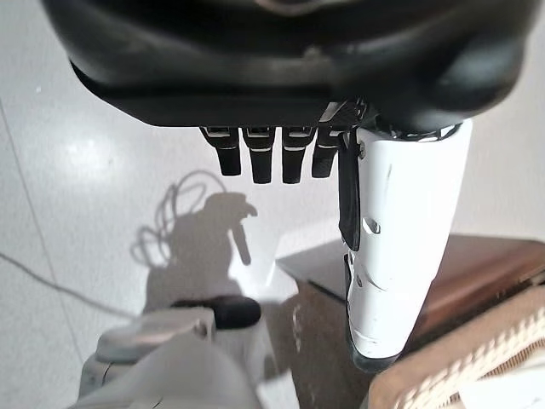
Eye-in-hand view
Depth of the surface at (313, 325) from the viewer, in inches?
23.5in
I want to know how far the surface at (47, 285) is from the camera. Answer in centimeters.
49.9cm
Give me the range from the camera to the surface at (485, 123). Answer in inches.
30.7in
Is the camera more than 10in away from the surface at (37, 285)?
Yep
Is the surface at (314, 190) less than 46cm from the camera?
Nope
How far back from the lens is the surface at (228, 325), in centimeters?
55.6cm
